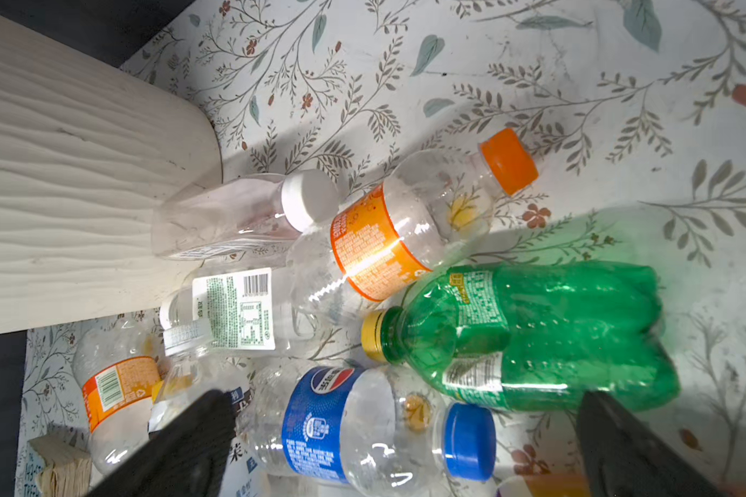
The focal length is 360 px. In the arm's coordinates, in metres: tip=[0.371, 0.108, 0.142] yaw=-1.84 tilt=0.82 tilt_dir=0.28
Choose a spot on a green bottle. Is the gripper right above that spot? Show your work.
Green bottle: pixel (541, 329)
Where the gripper would land: (505, 355)
Gap right in the image ≈ 0.016 m
Gap up in the image ≈ 0.012 m
Image right, in the arm's axes = (cos(yaw), sin(yaw)) = (cos(-1.84), sin(-1.84)) = (-0.266, -0.964)
Image up, in the arm's axes = (-sin(yaw), cos(yaw)) = (0.964, -0.266)
Move = gap right · image right + gap up · image up = 0.016 · (-0.266, -0.964) + 0.012 · (0.964, -0.266) = (0.007, -0.019) m
Target = tip + move = (0.371, 0.108) + (0.007, -0.019) = (0.378, 0.089) m
Length of the move = √(0.007² + (-0.019)²) = 0.02025 m
Lined up (within 0.02 m)? 0.02025 ≥ 0.02, so no
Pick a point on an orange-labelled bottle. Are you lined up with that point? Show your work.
Orange-labelled bottle: pixel (389, 239)
Where the gripper would land: (505, 355)
Gap right in the image ≈ -0.057 m
Gap up in the image ≈ 0.054 m
Image right, in the arm's axes = (cos(yaw), sin(yaw)) = (cos(-1.84), sin(-1.84)) = (-0.266, -0.964)
Image up, in the arm's axes = (-sin(yaw), cos(yaw)) = (0.964, -0.266)
Move = gap right · image right + gap up · image up = -0.057 · (-0.266, -0.964) + 0.054 · (0.964, -0.266) = (0.067, 0.041) m
Target = tip + move = (0.371, 0.108) + (0.067, 0.041) = (0.438, 0.149) m
Length of the move = √(0.067² + 0.041²) = 0.079 m
Lined up (within 0.02 m)? 0.079 ≥ 0.02, so no
